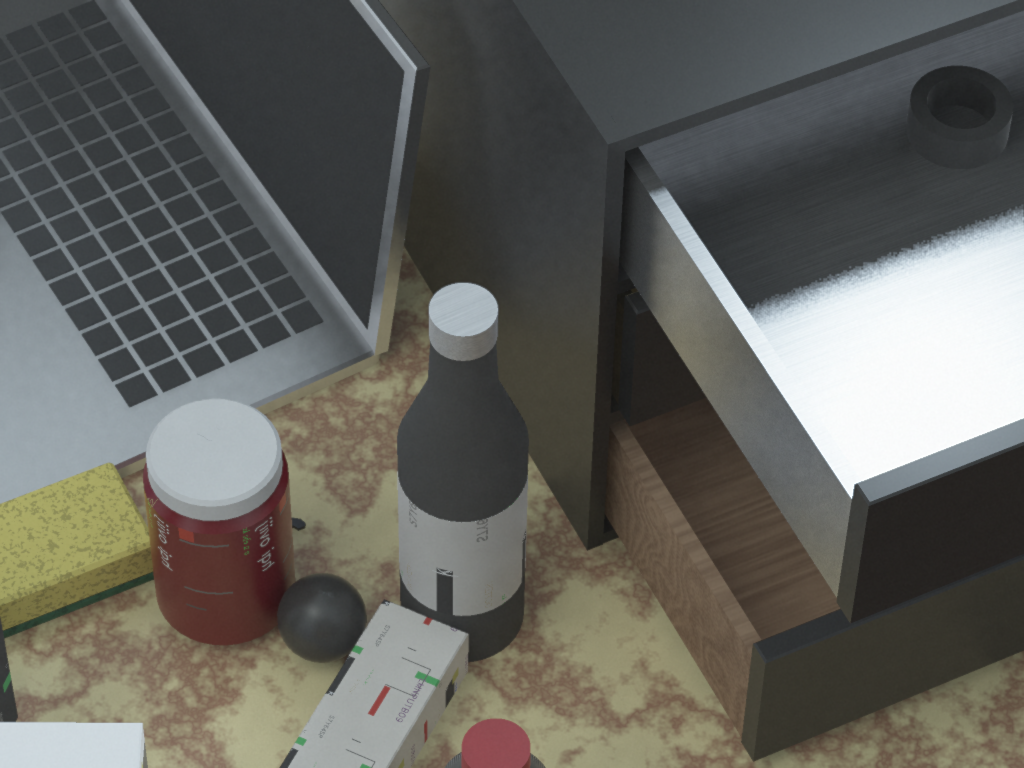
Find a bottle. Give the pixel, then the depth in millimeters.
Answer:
(464, 481), 1591 millimeters

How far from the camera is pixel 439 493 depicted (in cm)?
159.8

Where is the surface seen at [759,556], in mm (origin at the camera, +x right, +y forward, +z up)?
(121, 1729, -84)

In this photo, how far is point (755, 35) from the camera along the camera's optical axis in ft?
5.09

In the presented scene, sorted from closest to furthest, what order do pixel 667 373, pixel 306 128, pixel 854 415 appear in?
pixel 854 415, pixel 667 373, pixel 306 128

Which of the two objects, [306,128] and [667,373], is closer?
[667,373]

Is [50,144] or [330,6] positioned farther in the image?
[50,144]

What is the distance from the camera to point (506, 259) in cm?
170.2

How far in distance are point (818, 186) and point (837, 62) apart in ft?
0.31

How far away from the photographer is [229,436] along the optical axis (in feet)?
5.37

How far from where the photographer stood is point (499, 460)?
1.59m

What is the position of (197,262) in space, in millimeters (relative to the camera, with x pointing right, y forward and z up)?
(-163, 1839, 63)

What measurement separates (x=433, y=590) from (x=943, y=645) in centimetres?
24.0

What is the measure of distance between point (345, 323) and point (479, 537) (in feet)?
0.75

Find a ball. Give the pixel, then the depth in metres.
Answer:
(321, 617), 1.670 metres

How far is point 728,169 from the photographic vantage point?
1627mm

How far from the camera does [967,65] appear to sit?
1.67m

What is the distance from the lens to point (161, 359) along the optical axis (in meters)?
1.80

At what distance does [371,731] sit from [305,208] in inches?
12.32
